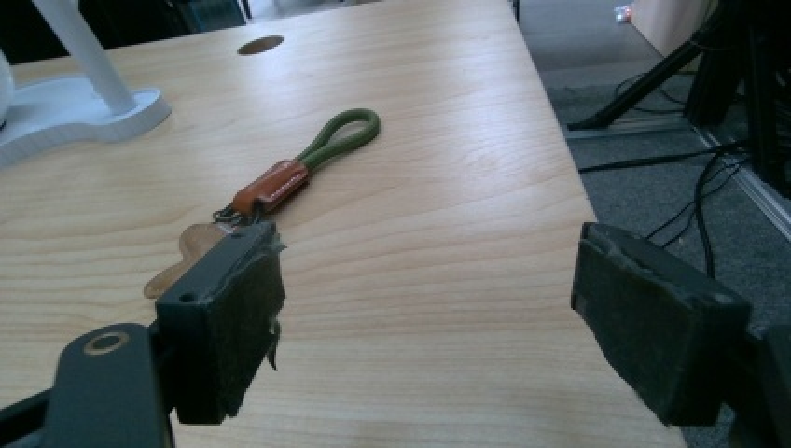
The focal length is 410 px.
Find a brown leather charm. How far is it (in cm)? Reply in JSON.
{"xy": [284, 178], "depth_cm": 20.6}
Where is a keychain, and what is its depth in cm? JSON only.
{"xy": [260, 198], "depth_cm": 19.6}
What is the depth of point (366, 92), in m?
0.290
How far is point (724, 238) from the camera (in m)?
0.943
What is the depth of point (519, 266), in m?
0.155
